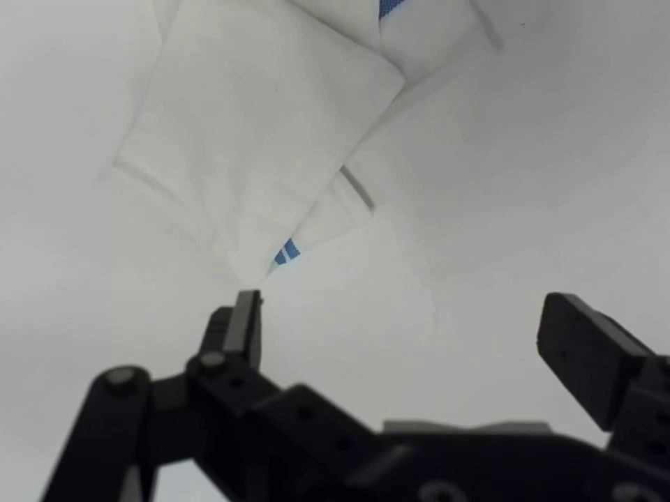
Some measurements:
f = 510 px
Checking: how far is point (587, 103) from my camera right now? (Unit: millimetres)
367 millimetres

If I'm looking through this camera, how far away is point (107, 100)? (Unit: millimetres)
357 millimetres

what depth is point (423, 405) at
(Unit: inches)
19.6 inches

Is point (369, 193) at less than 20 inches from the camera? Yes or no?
yes

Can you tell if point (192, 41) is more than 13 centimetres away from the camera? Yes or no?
yes

